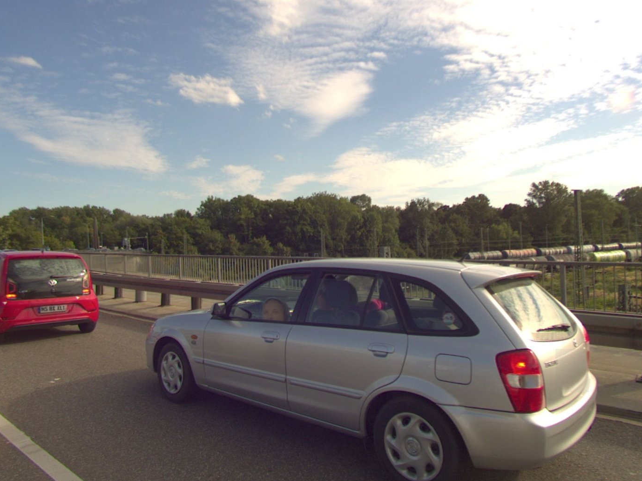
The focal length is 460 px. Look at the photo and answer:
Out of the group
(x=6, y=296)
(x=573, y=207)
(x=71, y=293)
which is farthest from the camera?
(x=573, y=207)

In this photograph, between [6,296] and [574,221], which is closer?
[6,296]

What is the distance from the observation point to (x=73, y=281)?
7.68 metres

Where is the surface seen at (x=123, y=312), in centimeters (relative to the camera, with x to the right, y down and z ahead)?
(-460, 162, 1064)

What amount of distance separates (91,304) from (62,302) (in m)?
0.54

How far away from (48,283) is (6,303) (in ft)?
2.12

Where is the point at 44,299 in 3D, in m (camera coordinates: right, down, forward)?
(-4.47, 0.93, 7.35)

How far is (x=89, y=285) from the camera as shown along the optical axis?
7971mm

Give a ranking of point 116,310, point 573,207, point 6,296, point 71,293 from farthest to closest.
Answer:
point 573,207 > point 116,310 > point 71,293 > point 6,296

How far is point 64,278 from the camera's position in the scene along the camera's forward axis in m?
7.60

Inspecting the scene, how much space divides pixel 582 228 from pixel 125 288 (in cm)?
5654

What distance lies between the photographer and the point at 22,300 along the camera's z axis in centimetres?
716

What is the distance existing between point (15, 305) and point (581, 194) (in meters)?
59.8

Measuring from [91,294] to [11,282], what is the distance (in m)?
1.22

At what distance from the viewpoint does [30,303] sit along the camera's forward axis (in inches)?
280

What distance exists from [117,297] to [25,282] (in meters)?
5.58

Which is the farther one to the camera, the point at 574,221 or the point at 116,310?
the point at 574,221

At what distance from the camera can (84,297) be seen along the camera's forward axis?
25.6 ft

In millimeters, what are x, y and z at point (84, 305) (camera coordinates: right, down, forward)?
(-4023, 1076, 7764)

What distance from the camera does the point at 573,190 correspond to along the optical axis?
54903 mm

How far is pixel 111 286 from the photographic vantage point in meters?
11.9

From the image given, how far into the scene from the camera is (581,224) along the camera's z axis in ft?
182

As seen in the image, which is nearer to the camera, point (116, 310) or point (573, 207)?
point (116, 310)
